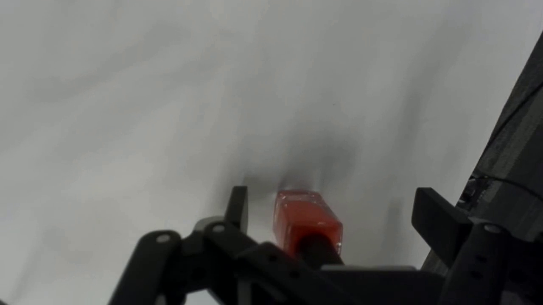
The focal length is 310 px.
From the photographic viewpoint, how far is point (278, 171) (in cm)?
18.4

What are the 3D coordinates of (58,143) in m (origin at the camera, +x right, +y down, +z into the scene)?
(-0.117, -0.006, 0.170)

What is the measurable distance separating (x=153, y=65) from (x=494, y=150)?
1.383 m

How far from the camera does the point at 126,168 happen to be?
0.576 feet

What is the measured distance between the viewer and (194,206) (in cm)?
18.4

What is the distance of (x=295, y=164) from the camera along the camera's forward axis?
185mm

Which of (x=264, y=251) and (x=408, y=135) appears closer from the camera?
(x=264, y=251)

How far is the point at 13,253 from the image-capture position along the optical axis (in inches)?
7.11

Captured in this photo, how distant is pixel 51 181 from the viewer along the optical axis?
17.3cm

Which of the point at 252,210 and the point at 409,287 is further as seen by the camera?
the point at 252,210

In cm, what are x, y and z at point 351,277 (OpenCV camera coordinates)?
(2.3, 3.7, 9.3)

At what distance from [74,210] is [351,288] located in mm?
163

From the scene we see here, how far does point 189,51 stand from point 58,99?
0.074 metres

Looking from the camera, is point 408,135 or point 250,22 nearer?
point 250,22

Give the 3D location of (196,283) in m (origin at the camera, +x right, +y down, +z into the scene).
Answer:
(-0.028, 0.047, 0.114)

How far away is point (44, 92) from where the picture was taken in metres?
0.164

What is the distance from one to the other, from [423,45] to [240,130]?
0.373ft

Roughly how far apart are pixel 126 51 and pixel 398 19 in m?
0.147

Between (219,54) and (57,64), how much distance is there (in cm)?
8.3

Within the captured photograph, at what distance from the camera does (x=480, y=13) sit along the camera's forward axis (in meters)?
0.175

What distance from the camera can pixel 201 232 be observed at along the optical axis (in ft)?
0.375
